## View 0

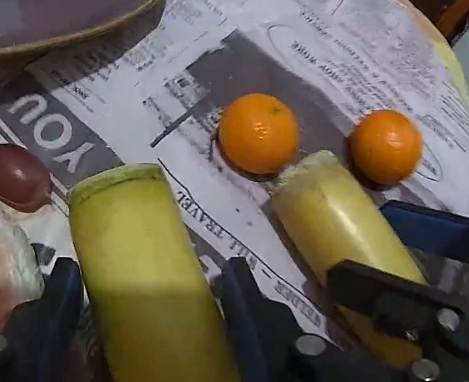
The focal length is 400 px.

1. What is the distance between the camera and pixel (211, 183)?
About 16.3 cm.
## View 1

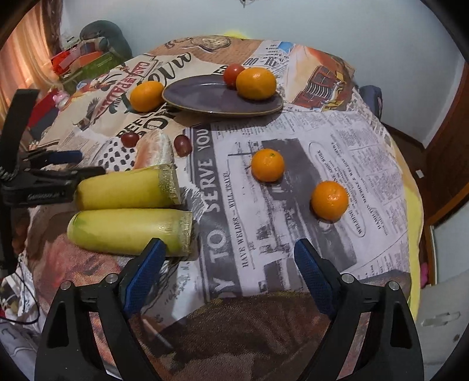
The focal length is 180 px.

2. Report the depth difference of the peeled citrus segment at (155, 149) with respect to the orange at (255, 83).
About -6.1 cm.
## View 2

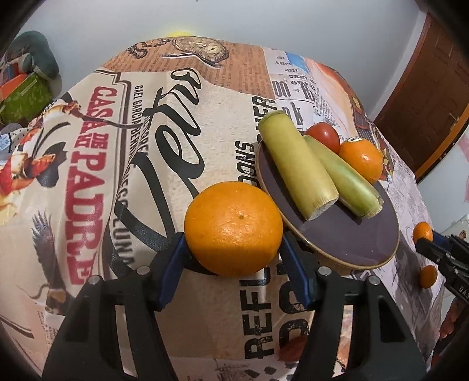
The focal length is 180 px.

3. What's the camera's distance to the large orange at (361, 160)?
About 16.8 cm.
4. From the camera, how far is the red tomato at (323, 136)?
About 18.5 cm.
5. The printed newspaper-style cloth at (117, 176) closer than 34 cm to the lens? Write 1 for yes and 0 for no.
1
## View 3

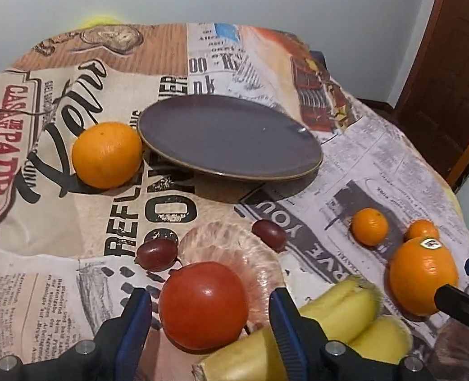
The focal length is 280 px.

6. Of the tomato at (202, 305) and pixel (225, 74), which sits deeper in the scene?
Pixel (225, 74).
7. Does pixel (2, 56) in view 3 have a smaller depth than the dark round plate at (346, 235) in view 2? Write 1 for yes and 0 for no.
0
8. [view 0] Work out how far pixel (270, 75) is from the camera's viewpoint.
About 20.6 cm.
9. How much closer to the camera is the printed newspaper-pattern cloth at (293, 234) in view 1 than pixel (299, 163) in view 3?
11.6 cm.
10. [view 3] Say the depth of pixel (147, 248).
About 17.4 cm.
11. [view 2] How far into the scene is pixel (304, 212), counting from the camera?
About 13.8 cm.
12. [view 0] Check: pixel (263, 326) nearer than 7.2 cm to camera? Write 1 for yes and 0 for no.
0
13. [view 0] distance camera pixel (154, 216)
About 11.5 cm.
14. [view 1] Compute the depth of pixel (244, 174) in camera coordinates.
About 18.7 cm.
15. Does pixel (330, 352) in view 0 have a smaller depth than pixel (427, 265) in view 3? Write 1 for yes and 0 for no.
1
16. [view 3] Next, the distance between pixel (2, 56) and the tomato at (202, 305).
About 145.3 cm.
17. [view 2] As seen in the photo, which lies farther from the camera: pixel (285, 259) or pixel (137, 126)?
Pixel (137, 126).
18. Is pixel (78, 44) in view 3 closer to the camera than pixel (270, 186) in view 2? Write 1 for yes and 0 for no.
0
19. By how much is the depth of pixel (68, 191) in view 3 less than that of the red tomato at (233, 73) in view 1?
6.5 cm.
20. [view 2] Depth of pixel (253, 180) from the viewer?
About 16.8 cm.
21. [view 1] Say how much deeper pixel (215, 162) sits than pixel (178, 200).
About 5.9 cm.
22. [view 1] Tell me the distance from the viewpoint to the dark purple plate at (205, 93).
About 28.0 cm.
